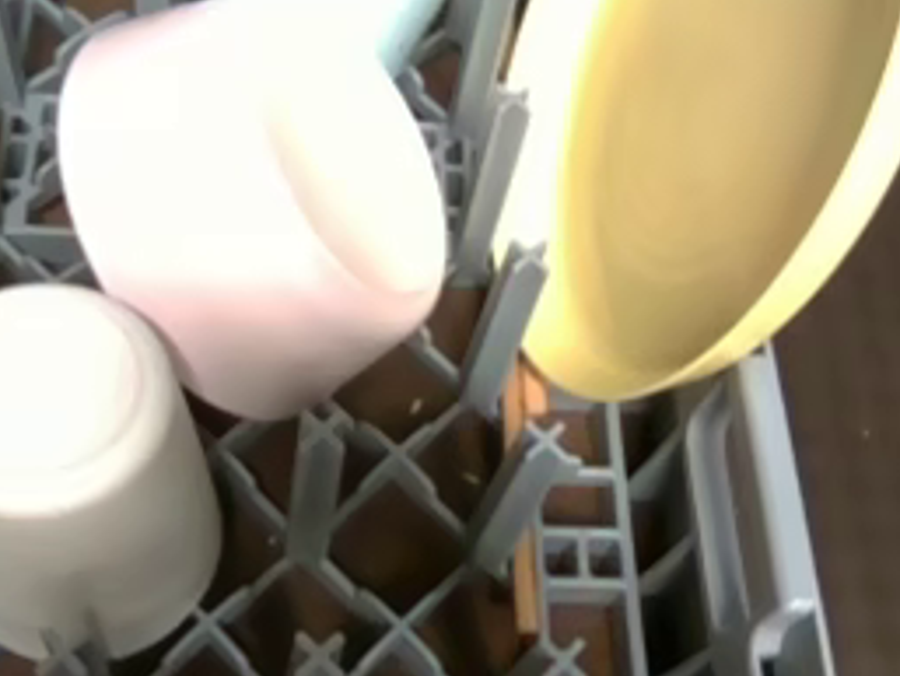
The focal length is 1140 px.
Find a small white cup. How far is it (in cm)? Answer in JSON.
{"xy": [47, 422], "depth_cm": 24.5}
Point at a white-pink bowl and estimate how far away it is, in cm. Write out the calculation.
Pixel: (250, 183)
Edge pixels: (154, 16), (352, 371)
Apparent size = sqrt((352 - 154)^2 + (371 - 16)^2) = 406 px
Physical size: about 10.3 cm
Depth = focal length * physical size / apparent size = 1140 * 10.3 / 406 = 28.9 cm
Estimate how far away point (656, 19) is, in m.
0.351
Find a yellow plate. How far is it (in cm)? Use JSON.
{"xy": [733, 29], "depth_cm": 31.4}
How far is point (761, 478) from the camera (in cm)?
26.8
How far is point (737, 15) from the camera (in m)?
0.313
